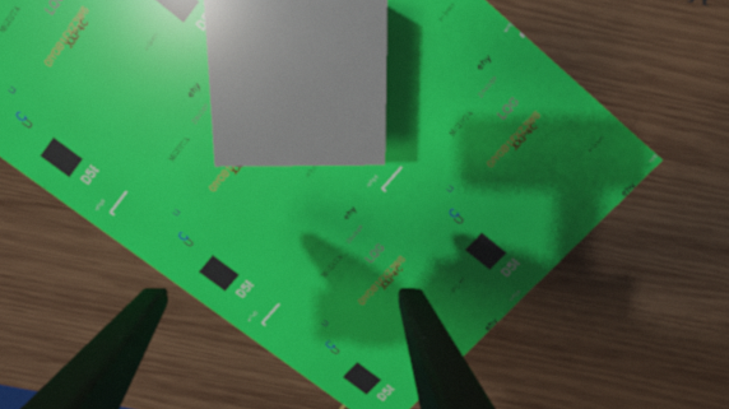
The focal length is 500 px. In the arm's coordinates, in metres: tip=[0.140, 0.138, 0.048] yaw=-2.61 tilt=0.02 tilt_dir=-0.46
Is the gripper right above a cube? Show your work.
Cube: pixel (297, 75)
Going straight down, the gripper lands at: (304, 179)
Gap right in the picture ≈ 0.001 m
Gap up in the picture ≈ 0.047 m
Picture right, in the arm's axes = (cos(yaw), sin(yaw)) = (cos(-2.61), sin(-2.61)) = (-0.862, -0.507)
Picture up, in the arm's axes = (-sin(yaw), cos(yaw)) = (0.507, -0.862)
Move = gap right · picture right + gap up · picture up = 0.001 · (-0.862, -0.507) + 0.047 · (0.507, -0.862) = (0.023, -0.041) m
Target = tip + move = (0.140, 0.138) + (0.023, -0.041) = (0.163, 0.097) m
Length of the move = √(0.023² + (-0.041)²) = 0.047 m
Lined up (within 0.02 m)? 0.047 ≥ 0.02, so no
